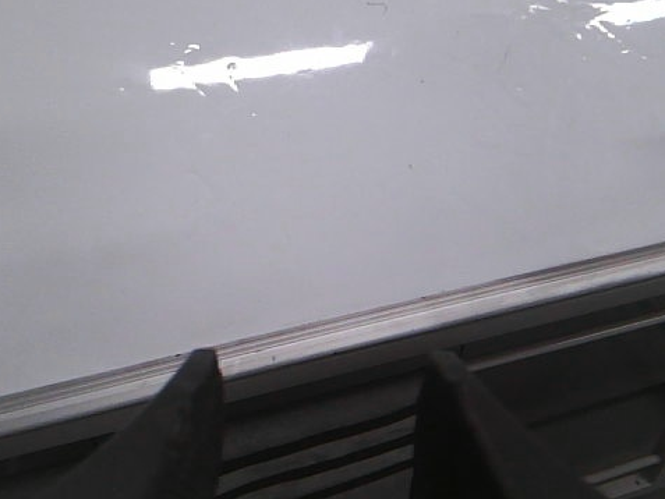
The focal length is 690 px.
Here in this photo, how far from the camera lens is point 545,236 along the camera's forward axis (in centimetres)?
40.8

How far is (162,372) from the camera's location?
0.356 m

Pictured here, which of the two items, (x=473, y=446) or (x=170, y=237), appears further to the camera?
(x=170, y=237)

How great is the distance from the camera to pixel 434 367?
0.112 metres

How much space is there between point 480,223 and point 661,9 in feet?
0.537

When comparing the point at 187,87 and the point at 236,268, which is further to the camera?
the point at 236,268

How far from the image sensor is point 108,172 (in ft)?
1.075

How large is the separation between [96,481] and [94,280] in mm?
278

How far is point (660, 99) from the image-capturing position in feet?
1.342

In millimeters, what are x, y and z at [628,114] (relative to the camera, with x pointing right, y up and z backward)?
(174, 80, -405)

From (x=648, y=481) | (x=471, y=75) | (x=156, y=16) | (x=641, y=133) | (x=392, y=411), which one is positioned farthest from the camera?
(x=648, y=481)

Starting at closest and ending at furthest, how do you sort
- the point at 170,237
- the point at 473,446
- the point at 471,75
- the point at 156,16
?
1. the point at 473,446
2. the point at 156,16
3. the point at 170,237
4. the point at 471,75

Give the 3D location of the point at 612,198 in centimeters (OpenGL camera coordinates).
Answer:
(16.8, 3.1, -41.6)

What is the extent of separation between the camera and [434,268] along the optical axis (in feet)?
1.287

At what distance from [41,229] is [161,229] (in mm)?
55

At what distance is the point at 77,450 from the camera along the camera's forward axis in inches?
16.63

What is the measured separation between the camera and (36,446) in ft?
1.181

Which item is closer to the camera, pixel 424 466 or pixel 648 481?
pixel 424 466

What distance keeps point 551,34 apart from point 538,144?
0.202 ft

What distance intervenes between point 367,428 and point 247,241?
21.2 cm

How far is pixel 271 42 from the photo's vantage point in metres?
0.335

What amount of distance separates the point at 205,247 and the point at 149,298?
38 mm

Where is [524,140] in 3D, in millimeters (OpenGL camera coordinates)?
(110, 62, -390)
